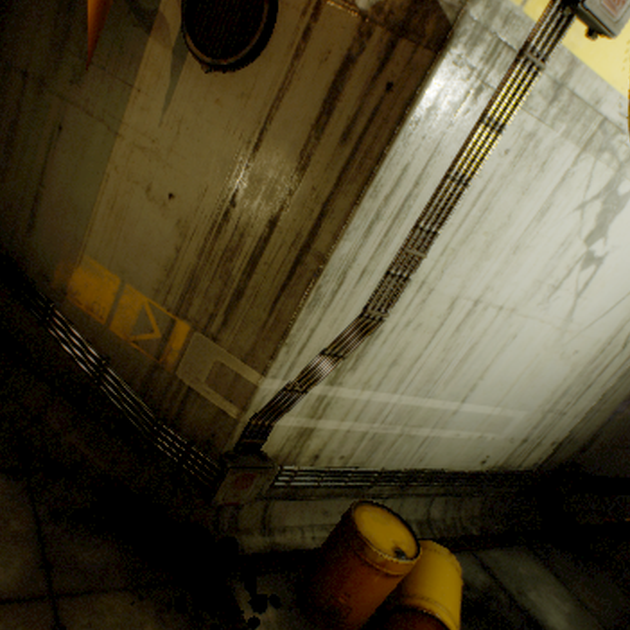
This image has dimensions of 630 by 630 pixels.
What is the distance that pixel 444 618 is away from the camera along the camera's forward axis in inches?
218

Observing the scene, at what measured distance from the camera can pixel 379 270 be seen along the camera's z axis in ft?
17.1

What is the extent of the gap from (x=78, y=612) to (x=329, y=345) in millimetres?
3216

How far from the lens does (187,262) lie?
528 centimetres

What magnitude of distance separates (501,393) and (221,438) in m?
3.83

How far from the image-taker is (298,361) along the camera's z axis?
5.34 meters

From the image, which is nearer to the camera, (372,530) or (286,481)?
(372,530)

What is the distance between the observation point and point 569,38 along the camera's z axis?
4.90 meters

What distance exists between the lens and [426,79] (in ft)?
14.5

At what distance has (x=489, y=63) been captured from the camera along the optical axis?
182 inches

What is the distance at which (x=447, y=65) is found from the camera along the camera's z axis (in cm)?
444

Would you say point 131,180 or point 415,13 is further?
point 131,180

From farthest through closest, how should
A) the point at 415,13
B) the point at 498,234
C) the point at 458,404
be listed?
the point at 458,404, the point at 498,234, the point at 415,13

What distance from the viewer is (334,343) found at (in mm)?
5406

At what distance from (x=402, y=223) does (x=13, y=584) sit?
4.46 meters

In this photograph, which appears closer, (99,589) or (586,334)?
(99,589)

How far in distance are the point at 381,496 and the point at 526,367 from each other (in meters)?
2.42

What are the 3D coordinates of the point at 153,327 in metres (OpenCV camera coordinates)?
(-1.61, 0.13, 5.53)

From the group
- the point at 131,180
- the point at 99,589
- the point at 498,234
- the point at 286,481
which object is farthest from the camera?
the point at 286,481

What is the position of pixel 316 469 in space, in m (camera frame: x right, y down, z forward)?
(0.00, 1.76, 6.43)

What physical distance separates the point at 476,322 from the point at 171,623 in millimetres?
4286

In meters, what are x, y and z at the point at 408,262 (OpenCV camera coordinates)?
(0.79, -0.43, 5.32)

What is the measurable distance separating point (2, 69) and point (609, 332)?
7.72m
